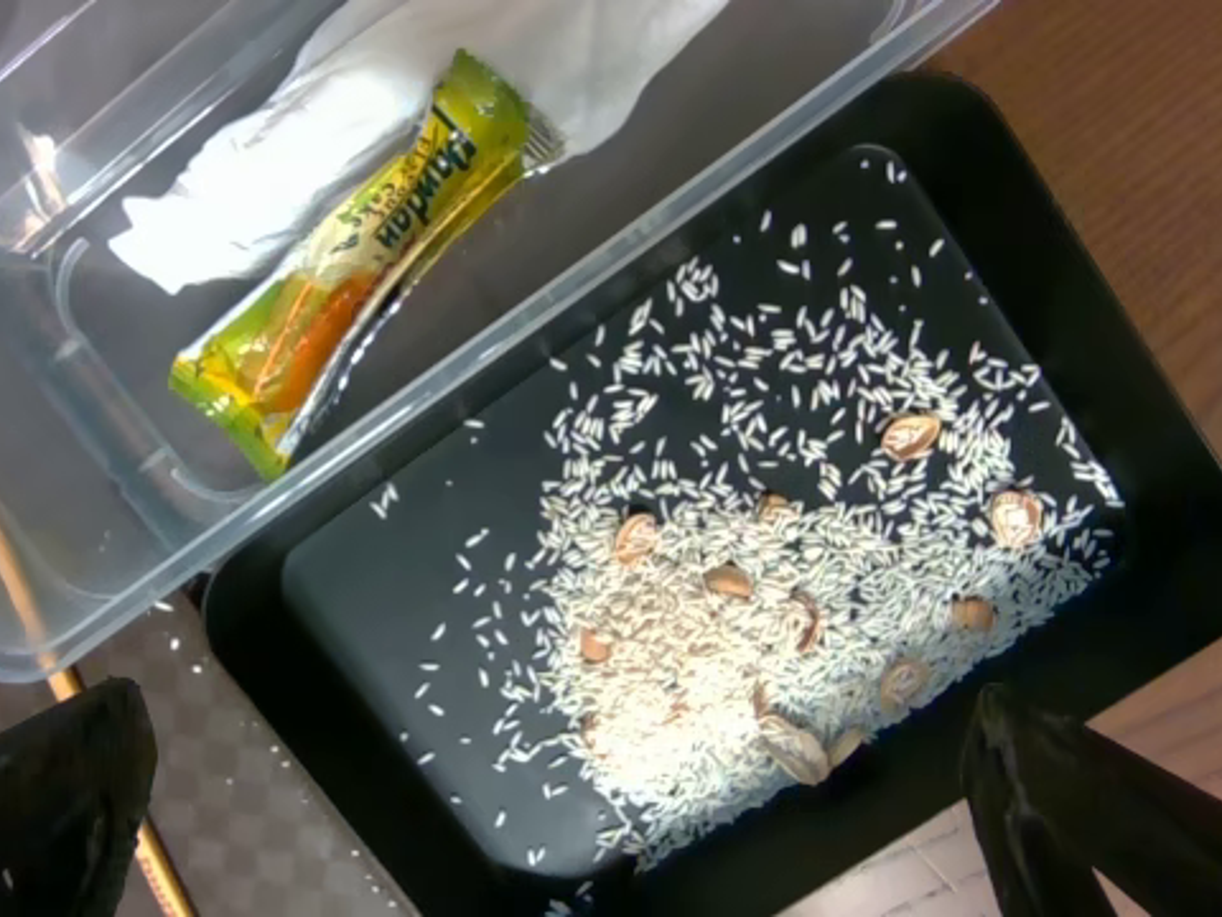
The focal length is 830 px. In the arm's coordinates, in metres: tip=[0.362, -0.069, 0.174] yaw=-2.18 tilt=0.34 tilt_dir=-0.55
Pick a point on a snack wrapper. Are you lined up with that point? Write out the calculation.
Snack wrapper: pixel (258, 370)
Spot straight below the gripper: (562, 513)
Gap right in the picture ~ -0.092 m
Gap up in the picture ~ 0.047 m
Picture right, in the arm's axes = (cos(yaw), sin(yaw)) = (cos(-2.18), sin(-2.18)) = (-0.572, -0.820)
Picture up, in the arm's axes = (-sin(yaw), cos(yaw)) = (0.820, -0.572)
Move = gap right * picture right + gap up * picture up = -0.092 * (-0.572, -0.820) + 0.047 * (0.820, -0.572) = (0.091, 0.049) m
New position = tip + move = (0.362, -0.069) + (0.091, 0.049) = (0.453, -0.020) m
Distance to move = sqrt(0.091**2 + 0.049**2) = 0.103 m
Lined up (within 0.02 m)? 0.103 >= 0.02, so no
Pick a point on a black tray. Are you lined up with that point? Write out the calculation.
Black tray: pixel (1174, 597)
Spot straight below the gripper: (562, 513)
Gap right in the picture ~ 0.195 m
Gap up in the picture ~ -0.025 m
Picture right, in the arm's axes = (cos(yaw), sin(yaw)) = (cos(-2.18), sin(-2.18)) = (-0.572, -0.820)
Picture up, in the arm's axes = (-sin(yaw), cos(yaw)) = (0.820, -0.572)
Move = gap right * picture right + gap up * picture up = 0.195 * (-0.572, -0.820) + (-0.025) * (0.820, -0.572) = (-0.132, -0.146) m
New position = tip + move = (0.362, -0.069) + (-0.132, -0.146) = (0.230, -0.215) m
Distance to move = sqrt((-0.132)**2 + (-0.146)**2) = 0.197 m
Lined up (within 0.02 m)? 0.197 >= 0.02, so no
